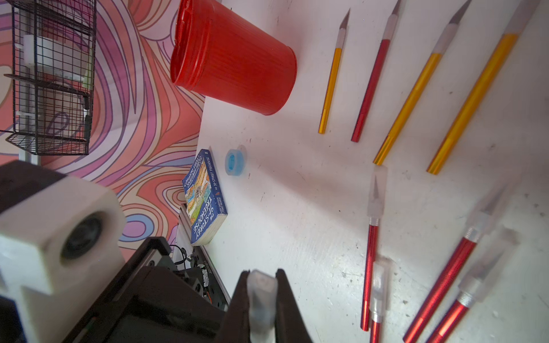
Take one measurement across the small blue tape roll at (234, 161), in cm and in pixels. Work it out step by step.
True span ~ 4.9 cm
Edges: (235, 149), (235, 175)
Span in the image = 175 - 149 = 26 px
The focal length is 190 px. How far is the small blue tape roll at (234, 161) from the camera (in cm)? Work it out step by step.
Depth = focal length * true span / span in the image = 190 * 4.9 / 26 = 35.8 cm
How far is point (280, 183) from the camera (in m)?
0.30
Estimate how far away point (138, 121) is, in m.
0.57
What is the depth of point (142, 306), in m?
0.11
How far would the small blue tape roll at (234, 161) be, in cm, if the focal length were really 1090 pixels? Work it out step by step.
Depth = focal length * true span / span in the image = 1090 * 4.9 / 26 = 205.4 cm
